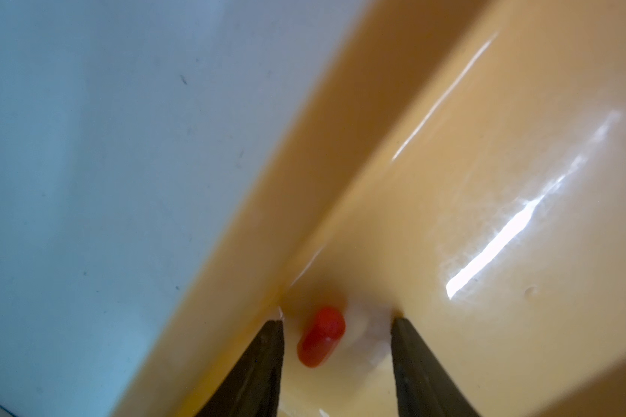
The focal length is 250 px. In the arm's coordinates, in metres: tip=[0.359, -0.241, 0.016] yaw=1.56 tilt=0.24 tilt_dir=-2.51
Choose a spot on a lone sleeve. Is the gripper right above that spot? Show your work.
Lone sleeve: pixel (321, 342)
Going straight down, the gripper lands at: (338, 331)
Offset right in the picture ~ -0.006 m
Offset up in the picture ~ -0.003 m
Picture right, in the arm's axes = (cos(yaw), sin(yaw)) = (cos(1.56), sin(1.56)) = (0.011, 1.000)
Picture up, in the arm's axes = (-sin(yaw), cos(yaw)) = (-1.000, 0.011)
Move = offset right * picture right + offset up * picture up = -0.006 * (0.011, 1.000) + (-0.003) * (-1.000, 0.011) = (0.003, -0.006) m
Target = tip + move = (0.359, -0.241) + (0.003, -0.006) = (0.362, -0.247) m
Distance to move = sqrt(0.003**2 + (-0.006)**2) = 0.007 m
Lined up (within 0.02 m)? 0.007 < 0.02, so yes
